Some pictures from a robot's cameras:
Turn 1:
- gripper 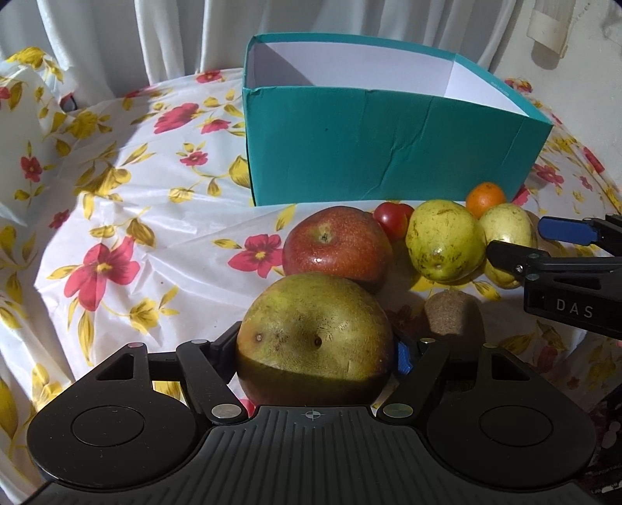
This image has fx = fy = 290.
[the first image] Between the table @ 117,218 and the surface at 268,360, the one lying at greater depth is the table @ 117,218.
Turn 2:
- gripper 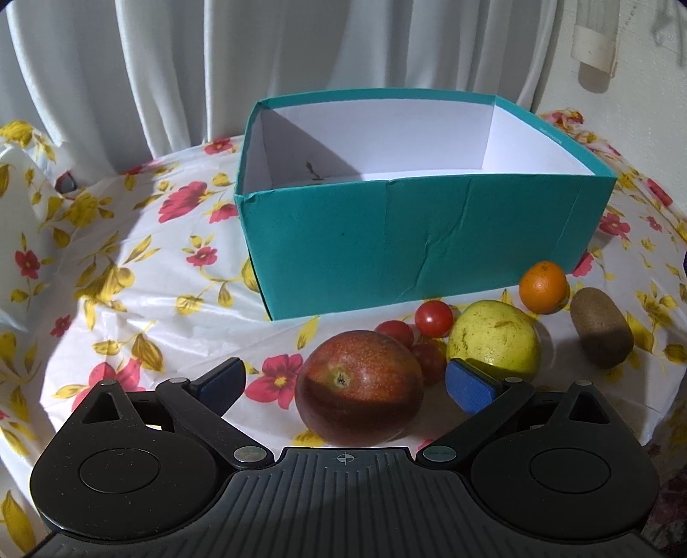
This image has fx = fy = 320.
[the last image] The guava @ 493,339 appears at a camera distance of 15.2 cm.
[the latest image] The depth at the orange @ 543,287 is 20.4 cm.
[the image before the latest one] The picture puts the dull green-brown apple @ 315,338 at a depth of 10.1 cm.
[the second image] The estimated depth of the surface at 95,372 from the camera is 19.3 cm.
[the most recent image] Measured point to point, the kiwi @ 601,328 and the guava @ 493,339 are 11.3 cm apart.
